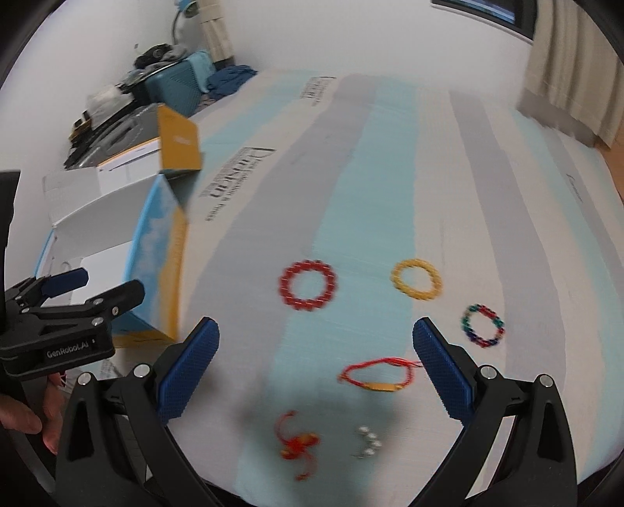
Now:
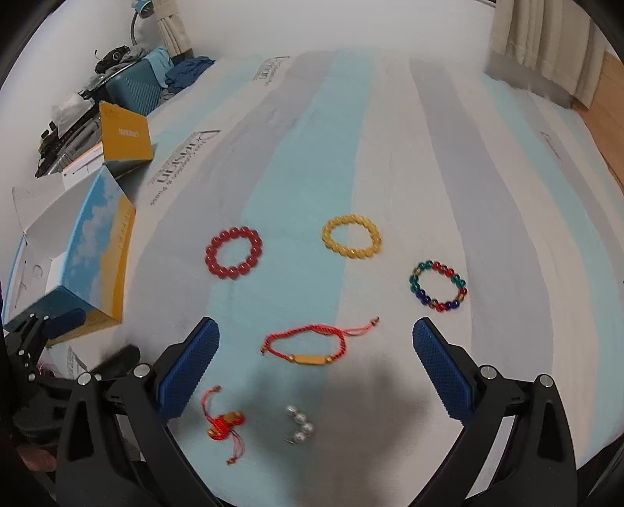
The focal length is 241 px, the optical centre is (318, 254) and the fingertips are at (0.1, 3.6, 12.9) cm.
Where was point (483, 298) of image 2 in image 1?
[516, 337]
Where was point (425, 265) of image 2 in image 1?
[474, 308]
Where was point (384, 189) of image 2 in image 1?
[440, 234]
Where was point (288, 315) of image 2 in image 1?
[363, 348]
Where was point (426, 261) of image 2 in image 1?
[474, 305]
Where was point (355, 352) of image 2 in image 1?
[419, 380]
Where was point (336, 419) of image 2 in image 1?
[400, 436]
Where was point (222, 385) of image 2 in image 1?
[299, 409]
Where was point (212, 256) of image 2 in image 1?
[286, 287]
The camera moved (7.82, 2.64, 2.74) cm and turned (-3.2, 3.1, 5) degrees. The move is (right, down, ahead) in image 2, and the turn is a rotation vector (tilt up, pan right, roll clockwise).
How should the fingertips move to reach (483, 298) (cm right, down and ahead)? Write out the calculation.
Same point in image 1: (516, 337)
Lens distortion: too large to triangulate
Estimated depth ≈ 23.0 cm
Right of the camera ≈ 19.2 cm
Down from the camera ≈ 5.1 cm
Offset = (right, down, depth) - fingertips = (19.2, 5.1, 23.0) - (0.1, 3.6, 12.9) = (19.1, 1.5, 10.1) cm
Between the fingers? no
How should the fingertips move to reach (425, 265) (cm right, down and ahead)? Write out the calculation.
Same point in image 1: (474, 308)
Lens distortion: too large to triangulate
Estimated depth ≈ 25.4 cm
Right of the camera ≈ 12.1 cm
Down from the camera ≈ 1.2 cm
Offset = (right, down, depth) - fingertips = (12.1, 1.2, 25.4) - (0.1, 3.6, 12.9) = (12.0, -2.4, 12.5) cm
Between the fingers? no
